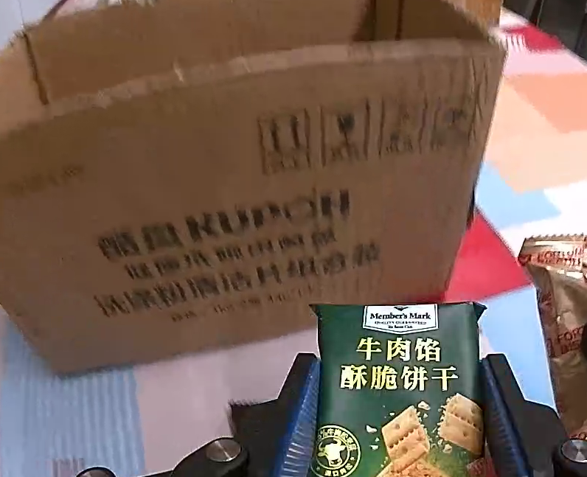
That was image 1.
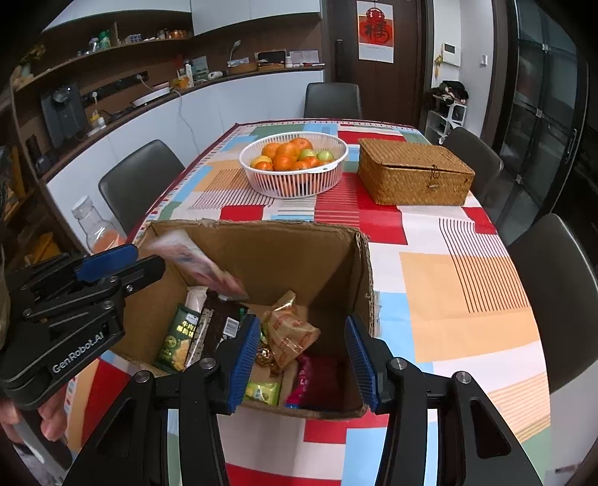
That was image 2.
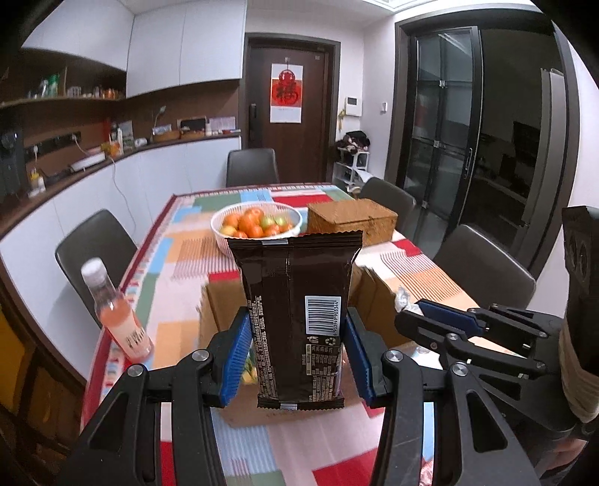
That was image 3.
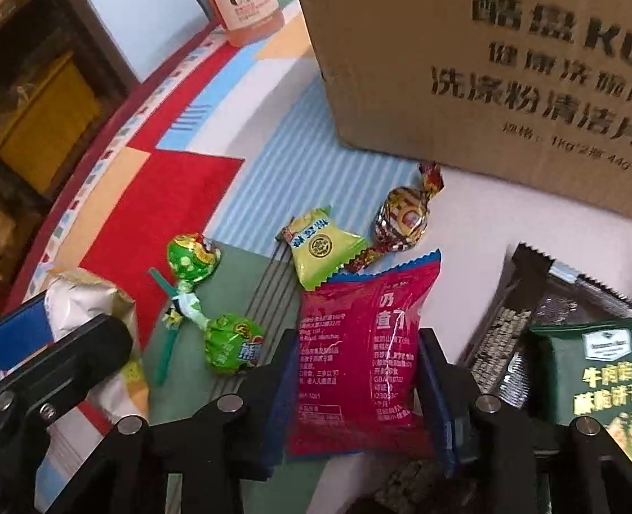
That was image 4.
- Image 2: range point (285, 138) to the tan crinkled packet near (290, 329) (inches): 21.5
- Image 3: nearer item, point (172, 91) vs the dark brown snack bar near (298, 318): dark brown snack bar near (298, 318)
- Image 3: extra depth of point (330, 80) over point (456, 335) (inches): 70.0
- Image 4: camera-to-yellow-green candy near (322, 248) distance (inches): 5.8
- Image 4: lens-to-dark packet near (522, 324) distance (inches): 4.2
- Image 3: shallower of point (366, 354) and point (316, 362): point (366, 354)
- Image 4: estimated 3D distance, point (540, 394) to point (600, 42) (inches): 4.6
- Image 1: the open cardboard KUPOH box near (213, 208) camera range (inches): 6.6
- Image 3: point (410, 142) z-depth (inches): 63.6
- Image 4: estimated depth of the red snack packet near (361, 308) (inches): 4.0
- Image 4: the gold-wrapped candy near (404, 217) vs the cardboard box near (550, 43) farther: gold-wrapped candy
